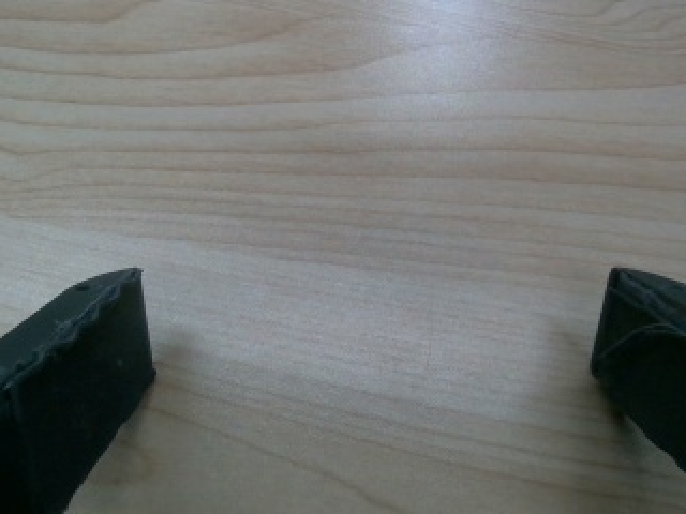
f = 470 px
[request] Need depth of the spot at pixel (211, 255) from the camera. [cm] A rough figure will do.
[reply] 11 centimeters.
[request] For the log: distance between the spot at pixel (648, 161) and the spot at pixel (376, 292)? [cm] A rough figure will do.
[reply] 8 centimeters.
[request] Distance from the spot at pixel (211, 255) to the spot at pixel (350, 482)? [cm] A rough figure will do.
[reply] 6 centimeters.
